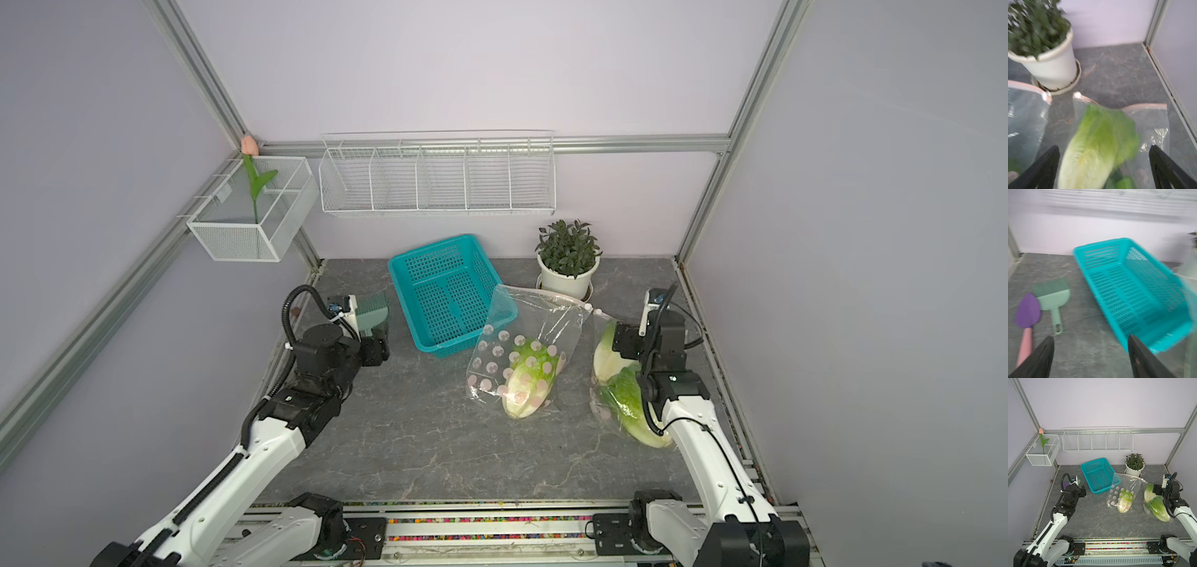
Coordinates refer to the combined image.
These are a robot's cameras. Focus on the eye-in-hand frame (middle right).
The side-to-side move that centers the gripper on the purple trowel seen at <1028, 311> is 18.8cm to the left.
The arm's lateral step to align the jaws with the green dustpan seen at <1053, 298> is 12.1cm to the left.
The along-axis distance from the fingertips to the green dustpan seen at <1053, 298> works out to 23.8cm.
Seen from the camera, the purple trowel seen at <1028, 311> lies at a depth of 32.8cm.
